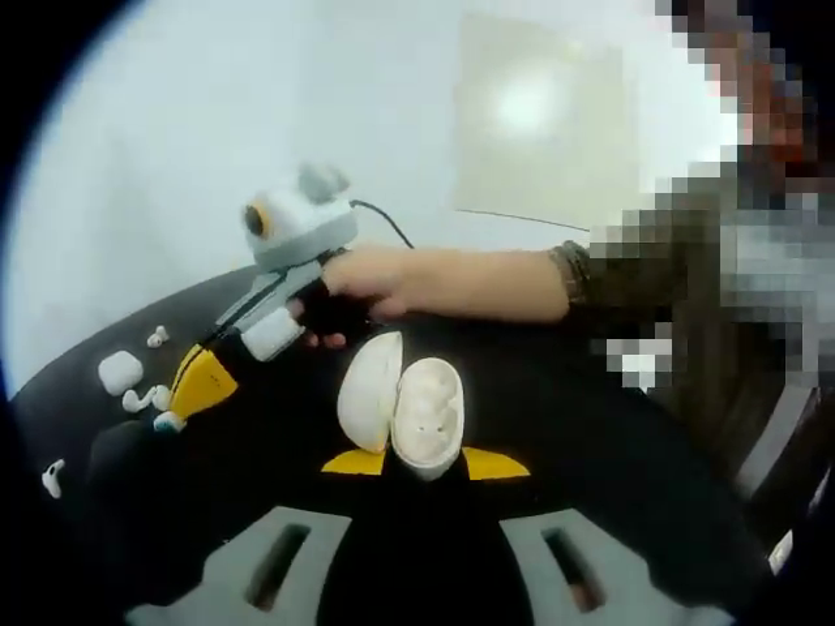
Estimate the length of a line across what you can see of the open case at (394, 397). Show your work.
True size ~ 5.1 cm
Edge pixels: (347, 374), (463, 431)
Size in pixels = sqrt((463 - 347)**2 + (431 - 374)**2) = 129 px
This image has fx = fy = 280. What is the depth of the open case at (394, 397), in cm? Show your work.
Depth = focal length * true size / size in pixels = 280 * 5.1 / 129 = 11.1 cm
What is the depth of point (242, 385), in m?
0.12
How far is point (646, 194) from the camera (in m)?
0.61
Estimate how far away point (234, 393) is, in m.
0.12
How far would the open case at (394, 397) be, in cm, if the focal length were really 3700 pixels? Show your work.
Depth = focal length * true size / size in pixels = 3700 * 5.1 / 129 = 146.3 cm
